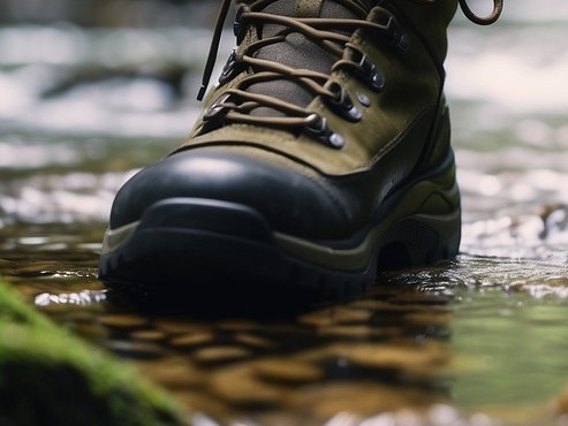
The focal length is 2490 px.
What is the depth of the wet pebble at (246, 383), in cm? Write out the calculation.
Endpoints: (210, 386), (280, 385)
Real size ≈ 2.3 cm
Size in pixels = √((280 − 210)² + (386 − 385)²) = 70 px
Distance = focal length × real size ÷ size in pixels = 2490 × 2.3 ÷ 70 = 81.8 cm
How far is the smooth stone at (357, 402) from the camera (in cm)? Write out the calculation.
Endpoints: (297, 409), (434, 392)
Real size ≈ 4.6 cm
Size in pixels = √((434 − 297)² + (409 − 392)²) = 138 px
Distance = focal length × real size ÷ size in pixels = 2490 × 4.6 ÷ 138 = 83.0 cm
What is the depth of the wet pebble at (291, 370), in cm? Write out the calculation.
Endpoints: (252, 366), (322, 372)
Real size ≈ 2.4 cm
Size in pixels = √((322 − 252)² + (372 − 366)²) = 70 px
Distance = focal length × real size ÷ size in pixels = 2490 × 2.4 ÷ 70 = 85.4 cm
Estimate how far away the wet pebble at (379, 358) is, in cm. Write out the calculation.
Endpoints: (325, 353), (449, 353)
Real size ≈ 4.3 cm
Size in pixels = 449 − 325 = 124 px
Distance = focal length × real size ÷ size in pixels = 2490 × 4.3 ÷ 124 = 86.3 cm
